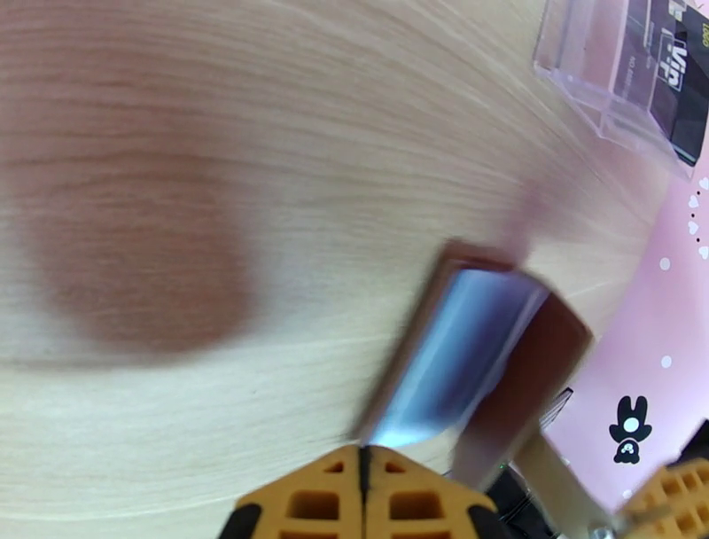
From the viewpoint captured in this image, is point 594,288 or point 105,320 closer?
point 105,320

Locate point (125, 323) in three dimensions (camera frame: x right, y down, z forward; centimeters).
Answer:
(-5.6, 1.1, 7.7)

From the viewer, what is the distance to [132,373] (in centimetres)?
8.4

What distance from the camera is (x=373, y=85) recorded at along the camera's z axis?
0.084 meters

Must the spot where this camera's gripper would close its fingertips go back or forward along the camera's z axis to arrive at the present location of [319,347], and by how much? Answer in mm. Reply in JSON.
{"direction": "forward", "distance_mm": 30}

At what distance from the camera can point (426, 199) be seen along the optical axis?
0.115 m

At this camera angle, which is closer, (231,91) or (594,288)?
(231,91)

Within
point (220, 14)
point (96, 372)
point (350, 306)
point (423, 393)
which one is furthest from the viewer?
point (423, 393)

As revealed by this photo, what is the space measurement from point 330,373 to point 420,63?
0.346 feet

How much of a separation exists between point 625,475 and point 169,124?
0.843 metres

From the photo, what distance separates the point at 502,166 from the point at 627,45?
0.094 m

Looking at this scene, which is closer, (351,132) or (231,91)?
(231,91)

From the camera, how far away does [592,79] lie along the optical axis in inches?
5.55

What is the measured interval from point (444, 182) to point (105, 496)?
0.169m

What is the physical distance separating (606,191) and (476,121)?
17.6cm

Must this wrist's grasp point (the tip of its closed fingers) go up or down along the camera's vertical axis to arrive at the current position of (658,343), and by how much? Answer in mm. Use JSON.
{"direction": "down", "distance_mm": 72}

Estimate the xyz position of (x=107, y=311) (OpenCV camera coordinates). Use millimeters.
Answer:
(-59, 8, 72)

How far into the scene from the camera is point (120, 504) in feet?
0.331

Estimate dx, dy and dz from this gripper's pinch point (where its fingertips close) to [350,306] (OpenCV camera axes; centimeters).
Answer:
(-0.5, -3.9, 2.9)

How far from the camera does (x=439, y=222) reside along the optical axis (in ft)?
0.407

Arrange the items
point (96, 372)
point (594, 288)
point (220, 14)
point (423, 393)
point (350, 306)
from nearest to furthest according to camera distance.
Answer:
1. point (220, 14)
2. point (96, 372)
3. point (350, 306)
4. point (423, 393)
5. point (594, 288)

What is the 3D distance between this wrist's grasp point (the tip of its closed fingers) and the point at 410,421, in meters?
0.086

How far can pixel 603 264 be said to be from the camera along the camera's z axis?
0.292m

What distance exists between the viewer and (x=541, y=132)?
0.440 ft

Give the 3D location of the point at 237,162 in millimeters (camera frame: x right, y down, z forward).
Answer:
(-26, -25, 76)

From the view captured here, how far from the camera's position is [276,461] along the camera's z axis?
0.141 meters

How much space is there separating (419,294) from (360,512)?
0.089 m
